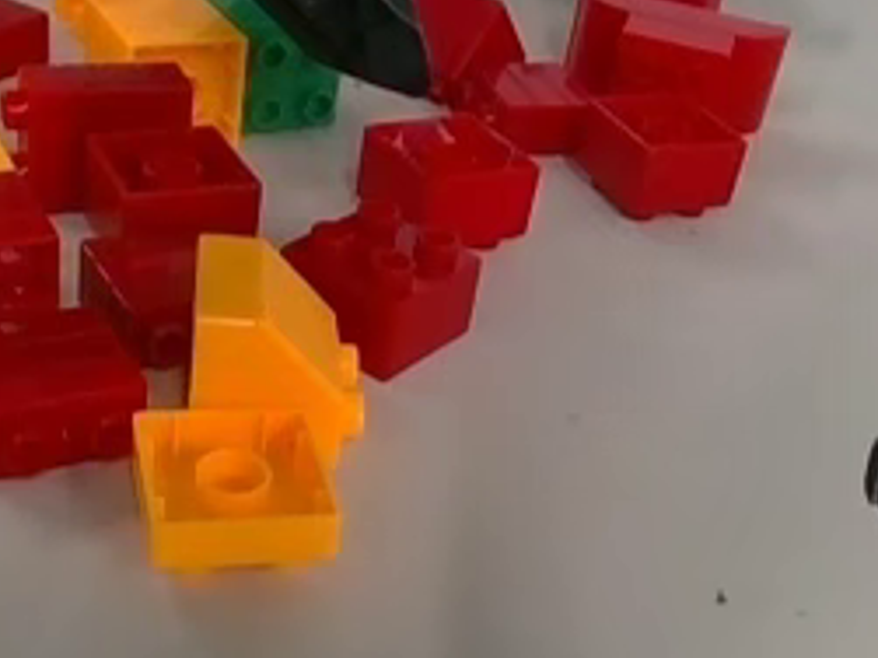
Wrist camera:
> Would a camera move just long enough to touch the green block at pixel (288, 89) be too short to touch the small studded plastic block at pixel (236, 491)?
no
> Compared with the right side of the image, does the left side show more or less of the green block at pixel (288, 89)?
more
> Which side should I shove the small studded plastic block at pixel (236, 491) from, right or left, so it slides out of the frame across the closer side edge?
right
> Which side of the image centre has room free of the green block at pixel (288, 89), right or left?
right
